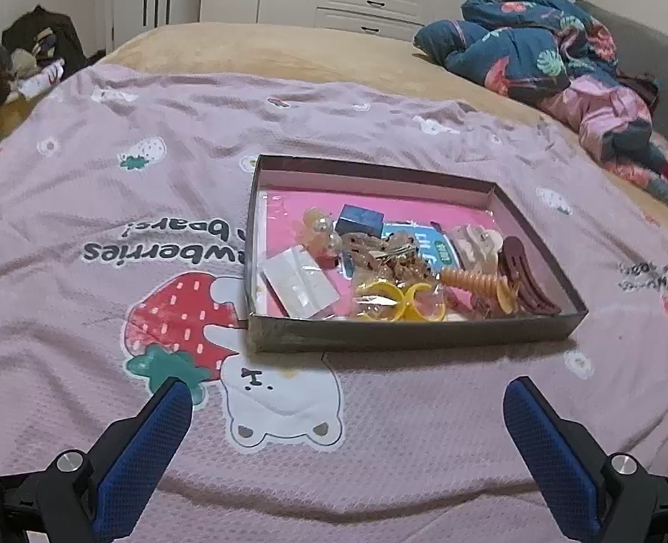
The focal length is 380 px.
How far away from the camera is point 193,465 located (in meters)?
0.189

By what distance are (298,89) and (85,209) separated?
0.460m

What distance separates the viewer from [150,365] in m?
0.230

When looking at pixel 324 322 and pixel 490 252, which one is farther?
pixel 490 252

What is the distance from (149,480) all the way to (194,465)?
130 mm

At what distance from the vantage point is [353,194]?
43.7 cm

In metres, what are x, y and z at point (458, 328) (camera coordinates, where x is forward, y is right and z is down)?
(0.272, 0.092, 0.042)

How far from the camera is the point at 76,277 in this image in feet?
0.896

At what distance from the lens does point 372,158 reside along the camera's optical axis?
1.646ft

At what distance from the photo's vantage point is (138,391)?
8.41 inches

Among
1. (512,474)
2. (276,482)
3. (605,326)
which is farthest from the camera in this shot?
(605,326)

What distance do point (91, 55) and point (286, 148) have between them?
10.389 feet

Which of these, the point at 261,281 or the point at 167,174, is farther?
the point at 167,174

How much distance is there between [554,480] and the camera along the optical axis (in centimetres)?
7.2

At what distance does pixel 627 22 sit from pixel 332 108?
2.086m

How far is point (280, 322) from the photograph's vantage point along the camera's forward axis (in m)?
0.245

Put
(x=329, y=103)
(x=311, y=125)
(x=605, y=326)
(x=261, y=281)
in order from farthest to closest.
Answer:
(x=329, y=103) → (x=311, y=125) → (x=605, y=326) → (x=261, y=281)

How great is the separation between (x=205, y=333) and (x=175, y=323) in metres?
0.024

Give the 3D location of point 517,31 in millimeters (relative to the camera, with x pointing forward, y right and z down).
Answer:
(1053, 643, -857)

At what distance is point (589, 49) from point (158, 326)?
1.614m

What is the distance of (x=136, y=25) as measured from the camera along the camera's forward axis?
7.871ft

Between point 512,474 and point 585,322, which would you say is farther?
point 585,322

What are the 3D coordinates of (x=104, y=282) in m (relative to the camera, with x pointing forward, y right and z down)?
(0.277, -0.190, 0.008)
